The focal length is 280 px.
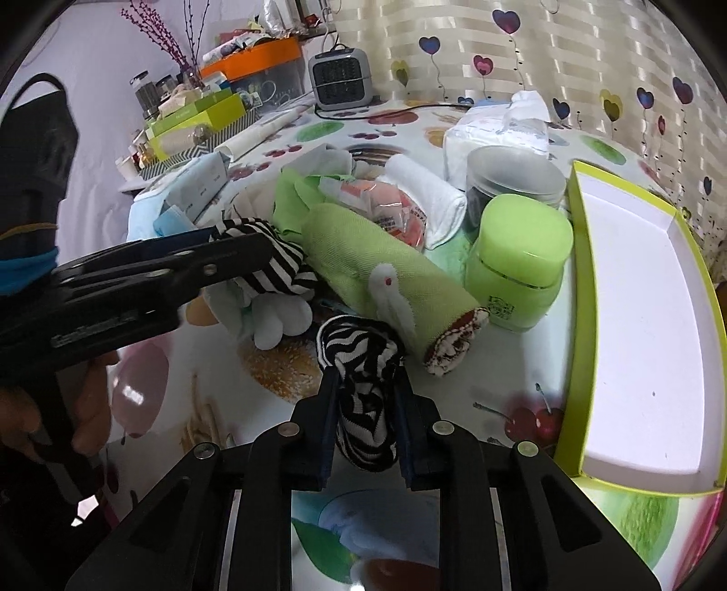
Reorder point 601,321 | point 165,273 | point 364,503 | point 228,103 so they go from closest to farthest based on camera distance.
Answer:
point 165,273 → point 364,503 → point 601,321 → point 228,103

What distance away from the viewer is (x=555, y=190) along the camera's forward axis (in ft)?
0.42

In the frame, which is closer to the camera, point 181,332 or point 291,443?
point 291,443

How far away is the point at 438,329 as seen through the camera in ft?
0.34

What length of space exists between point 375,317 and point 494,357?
7.0 cm

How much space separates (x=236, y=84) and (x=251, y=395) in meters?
0.83

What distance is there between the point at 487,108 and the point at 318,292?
0.24 meters

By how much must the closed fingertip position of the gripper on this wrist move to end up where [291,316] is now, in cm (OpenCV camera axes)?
(-4.1, -3.0, 2.5)

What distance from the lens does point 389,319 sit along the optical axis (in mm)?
126

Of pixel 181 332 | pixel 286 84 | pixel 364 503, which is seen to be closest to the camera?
pixel 364 503

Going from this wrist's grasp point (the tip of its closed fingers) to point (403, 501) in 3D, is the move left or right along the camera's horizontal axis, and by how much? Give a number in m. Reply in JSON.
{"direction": "right", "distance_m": 0.018}

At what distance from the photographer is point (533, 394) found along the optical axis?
0.12 metres

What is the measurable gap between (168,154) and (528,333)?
76.6 centimetres

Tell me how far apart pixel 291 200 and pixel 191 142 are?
0.51m

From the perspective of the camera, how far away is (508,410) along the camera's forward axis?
12.3 cm

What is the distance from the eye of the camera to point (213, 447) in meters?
0.07

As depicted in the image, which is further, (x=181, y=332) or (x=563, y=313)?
(x=181, y=332)

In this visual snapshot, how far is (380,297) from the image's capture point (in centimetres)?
12.6

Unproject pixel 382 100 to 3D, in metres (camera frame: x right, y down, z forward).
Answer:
(0.044, -0.436, 0.480)

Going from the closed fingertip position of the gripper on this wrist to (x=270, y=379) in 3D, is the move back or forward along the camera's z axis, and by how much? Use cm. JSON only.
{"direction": "forward", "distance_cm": 2.7}

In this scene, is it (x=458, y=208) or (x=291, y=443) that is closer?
(x=291, y=443)

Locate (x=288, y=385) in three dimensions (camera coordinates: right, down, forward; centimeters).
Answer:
(-4.2, 4.6, 15.2)

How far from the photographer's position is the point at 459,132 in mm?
185

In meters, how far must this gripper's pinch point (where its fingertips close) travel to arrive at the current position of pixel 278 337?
0.06

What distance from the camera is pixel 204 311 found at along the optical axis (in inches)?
7.83

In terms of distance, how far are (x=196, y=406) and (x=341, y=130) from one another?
0.42 meters

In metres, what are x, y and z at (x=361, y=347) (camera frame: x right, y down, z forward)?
(0.000, 0.018, 0.118)
